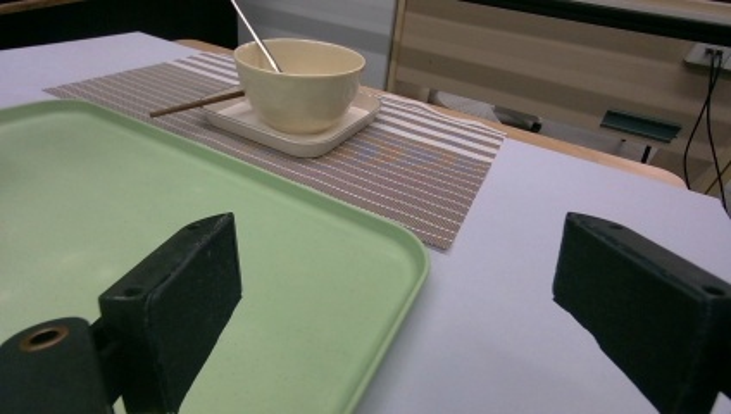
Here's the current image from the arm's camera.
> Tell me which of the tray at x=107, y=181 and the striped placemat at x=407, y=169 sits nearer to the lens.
tray
